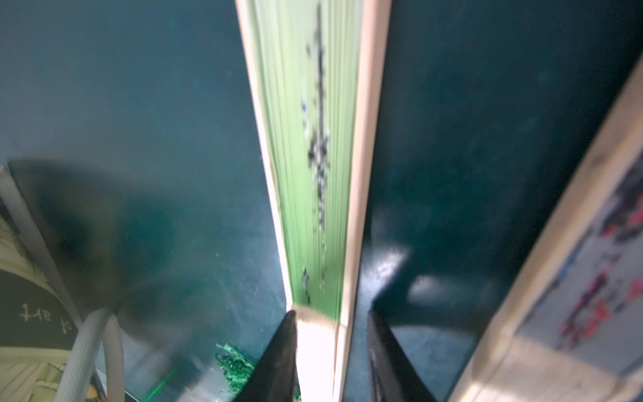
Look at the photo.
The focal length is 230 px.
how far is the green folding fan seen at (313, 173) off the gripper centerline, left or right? Left: 4 mm.
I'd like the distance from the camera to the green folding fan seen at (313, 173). 71 mm.
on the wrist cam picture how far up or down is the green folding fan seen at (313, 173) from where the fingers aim Up: 63 mm.
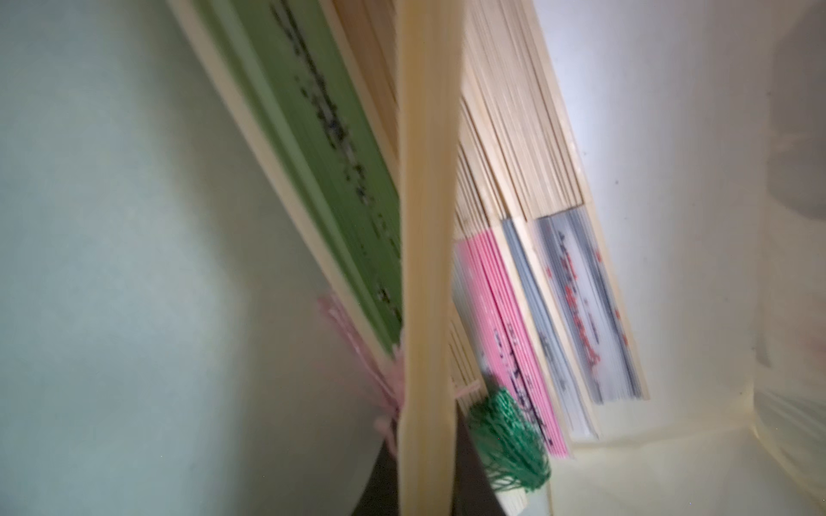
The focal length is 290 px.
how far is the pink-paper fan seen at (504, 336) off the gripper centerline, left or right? Right: 40 mm.
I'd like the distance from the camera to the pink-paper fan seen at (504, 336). 133 mm.
